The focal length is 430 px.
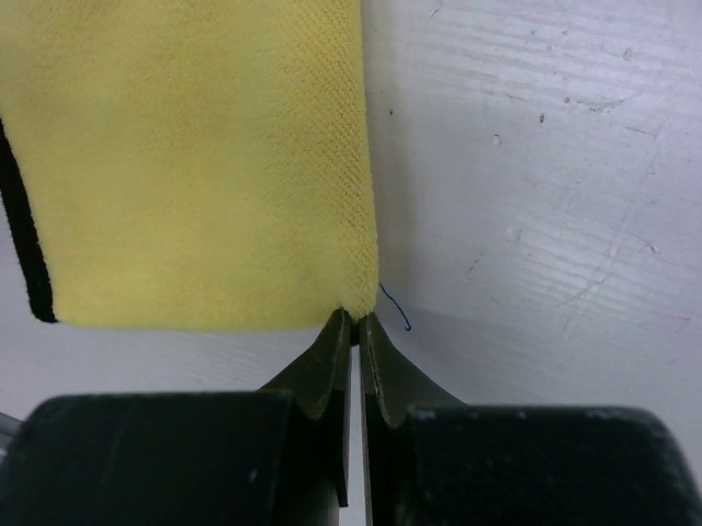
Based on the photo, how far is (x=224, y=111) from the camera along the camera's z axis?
0.146 meters

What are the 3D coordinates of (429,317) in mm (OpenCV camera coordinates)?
(26, 17, 159)

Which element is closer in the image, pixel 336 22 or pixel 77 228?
pixel 336 22

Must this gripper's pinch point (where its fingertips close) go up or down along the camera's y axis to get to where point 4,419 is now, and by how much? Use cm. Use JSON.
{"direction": "down", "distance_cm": 6.6}

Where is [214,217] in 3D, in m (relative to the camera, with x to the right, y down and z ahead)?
(-0.053, -0.019, 0.157)

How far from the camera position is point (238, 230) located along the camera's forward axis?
0.155 m

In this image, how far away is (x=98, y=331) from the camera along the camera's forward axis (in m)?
0.201

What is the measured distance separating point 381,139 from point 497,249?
0.053 metres

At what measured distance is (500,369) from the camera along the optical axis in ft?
0.521

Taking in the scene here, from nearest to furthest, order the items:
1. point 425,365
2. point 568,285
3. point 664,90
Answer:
point 664,90 < point 568,285 < point 425,365

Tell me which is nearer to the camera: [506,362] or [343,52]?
[343,52]

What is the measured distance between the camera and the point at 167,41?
14.2cm

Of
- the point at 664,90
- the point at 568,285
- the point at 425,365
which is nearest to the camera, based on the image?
the point at 664,90

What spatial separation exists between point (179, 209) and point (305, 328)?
64 mm

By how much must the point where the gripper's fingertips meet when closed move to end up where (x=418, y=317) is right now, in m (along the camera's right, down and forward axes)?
(0.023, 0.000, 0.011)

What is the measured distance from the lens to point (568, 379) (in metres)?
0.154

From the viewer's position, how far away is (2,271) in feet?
0.667

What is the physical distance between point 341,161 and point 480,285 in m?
0.064

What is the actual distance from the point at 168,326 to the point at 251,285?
0.149ft

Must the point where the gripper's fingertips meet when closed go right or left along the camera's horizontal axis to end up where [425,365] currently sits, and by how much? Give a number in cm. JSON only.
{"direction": "right", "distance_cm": 2.6}

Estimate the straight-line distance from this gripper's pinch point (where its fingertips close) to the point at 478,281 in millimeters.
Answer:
45

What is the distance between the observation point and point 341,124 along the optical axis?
137 millimetres

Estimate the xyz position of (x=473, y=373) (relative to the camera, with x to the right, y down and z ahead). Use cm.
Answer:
(4.3, 3.9, 16.2)

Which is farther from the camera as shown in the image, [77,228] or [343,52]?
[77,228]

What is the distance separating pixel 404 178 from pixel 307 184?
0.032 metres

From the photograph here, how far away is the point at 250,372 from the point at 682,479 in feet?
0.571

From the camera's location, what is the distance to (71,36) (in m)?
0.147
